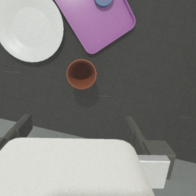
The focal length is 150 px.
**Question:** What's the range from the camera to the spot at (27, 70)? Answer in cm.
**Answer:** 48.9 cm

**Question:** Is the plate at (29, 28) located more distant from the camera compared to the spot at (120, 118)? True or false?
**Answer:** false

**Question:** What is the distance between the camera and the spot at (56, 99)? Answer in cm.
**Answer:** 52.5 cm

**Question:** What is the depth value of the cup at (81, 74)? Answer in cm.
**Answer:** 50.3 cm

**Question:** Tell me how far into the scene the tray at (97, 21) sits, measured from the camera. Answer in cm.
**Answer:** 46.3 cm

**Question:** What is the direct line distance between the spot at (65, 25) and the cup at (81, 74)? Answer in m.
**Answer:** 0.155 m

